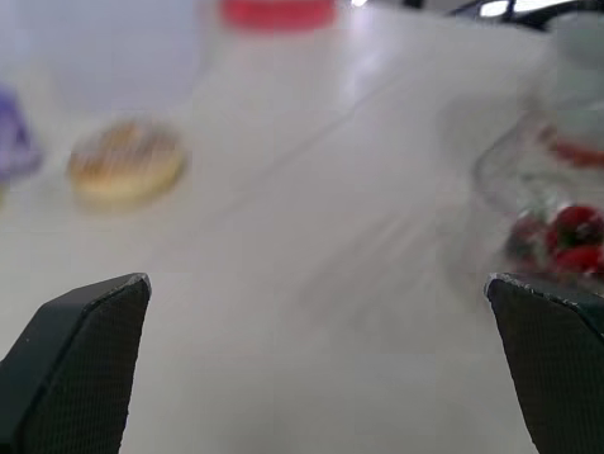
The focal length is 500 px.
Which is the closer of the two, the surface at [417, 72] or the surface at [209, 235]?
Between the surface at [417, 72] and the surface at [209, 235], the one that comes first in depth is the surface at [209, 235].
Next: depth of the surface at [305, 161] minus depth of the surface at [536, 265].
The difference in camera distance, the surface at [305, 161] minus the surface at [536, 265], is 4.4 in.
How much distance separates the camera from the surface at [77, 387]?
The depth of the surface at [77, 387] is 2.5 in.
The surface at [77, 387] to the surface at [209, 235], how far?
The estimated distance from the surface at [209, 235] to the surface at [77, 387] is 10.5 in.
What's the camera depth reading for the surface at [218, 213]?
The depth at the surface at [218, 213] is 13.7 in.
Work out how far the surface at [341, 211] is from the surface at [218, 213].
The real-world distance between the surface at [341, 211] and the surface at [218, 213] is approximately 3.4 in.
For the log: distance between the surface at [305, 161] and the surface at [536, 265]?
As the crow flies, the surface at [305, 161] to the surface at [536, 265] is 7.4 in.
